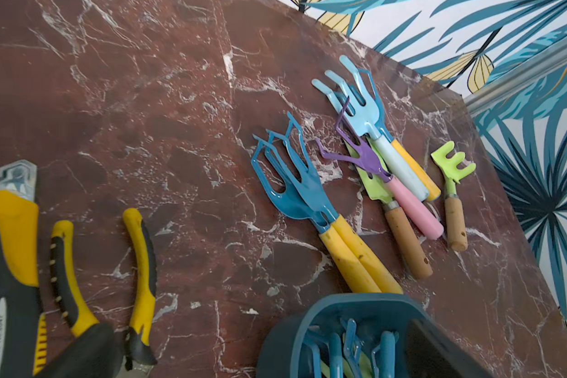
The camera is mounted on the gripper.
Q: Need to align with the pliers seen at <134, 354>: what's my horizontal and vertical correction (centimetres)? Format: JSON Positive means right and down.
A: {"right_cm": -7.7, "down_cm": 9.6}
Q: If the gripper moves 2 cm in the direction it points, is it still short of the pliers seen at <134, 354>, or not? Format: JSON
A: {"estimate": true}
